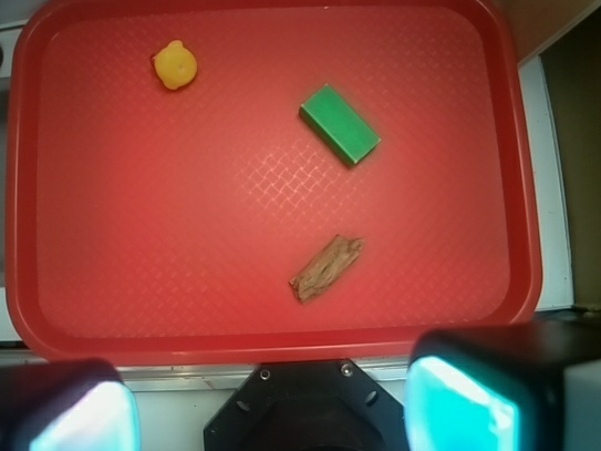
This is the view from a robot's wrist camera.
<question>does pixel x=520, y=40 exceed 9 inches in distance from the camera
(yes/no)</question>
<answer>yes</answer>
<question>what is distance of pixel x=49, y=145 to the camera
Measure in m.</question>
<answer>0.286 metres</answer>
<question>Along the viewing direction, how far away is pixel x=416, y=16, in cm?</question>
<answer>32.6 centimetres</answer>
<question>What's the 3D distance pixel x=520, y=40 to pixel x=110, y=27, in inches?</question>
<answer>14.0 inches</answer>
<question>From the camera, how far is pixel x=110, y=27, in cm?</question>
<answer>30.4 centimetres</answer>
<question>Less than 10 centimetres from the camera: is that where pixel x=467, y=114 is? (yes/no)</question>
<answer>no</answer>
